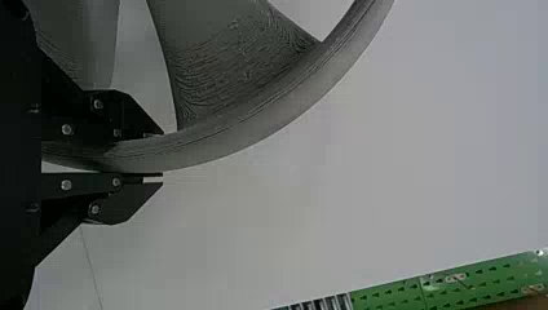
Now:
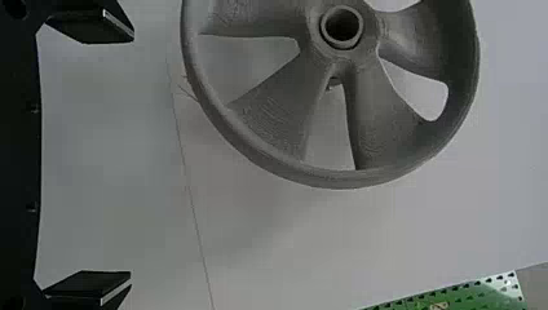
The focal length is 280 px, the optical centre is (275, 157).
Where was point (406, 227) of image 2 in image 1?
[329, 212]
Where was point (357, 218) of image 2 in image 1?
[263, 202]
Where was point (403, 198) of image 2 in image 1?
[325, 172]
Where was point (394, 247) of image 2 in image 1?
[313, 237]
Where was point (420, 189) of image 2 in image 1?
[349, 159]
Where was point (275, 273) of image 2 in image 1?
[166, 269]
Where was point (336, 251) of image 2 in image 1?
[238, 243]
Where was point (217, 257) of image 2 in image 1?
[100, 251]
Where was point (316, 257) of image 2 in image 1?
[213, 251]
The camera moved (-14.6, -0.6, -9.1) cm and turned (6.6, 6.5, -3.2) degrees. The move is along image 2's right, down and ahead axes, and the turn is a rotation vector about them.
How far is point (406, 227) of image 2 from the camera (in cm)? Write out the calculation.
Same point in image 1: (329, 212)
Lens distortion: small
Without the rotation = (329, 212) rotated by (-6.6, -6.5, 3.2) degrees = (294, 247)
Shift in x = 294 − 406 = -112 px
Pixels from centre = 294 − 275 = 19 px
Depth = (focal length × move right − pixels from centre × move ahead) / shift = (280 × (-14.6) − 19 × (-9.1)) / (-112) = (-4088 − (-172.9)) / (-112) = -3915.1 / (-112) = 35.0 cm
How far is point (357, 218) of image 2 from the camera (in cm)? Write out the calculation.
Same point in image 1: (263, 202)
Lens distortion: small
Without the rotation = (263, 202) rotated by (-6.6, -6.5, 3.2) degrees = (227, 235)
Shift in x = 227 − 357 = -130 px
Pixels from centre = 227 − 275 = -48 px
Depth = (focal length × move right − pixels from centre × move ahead) / shift = (280 × (-14.6) − (-48) × (-9.1)) / (-130) = (-4088 − 436.8) / (-130) = -4524.8 / (-130) = 34.8 cm
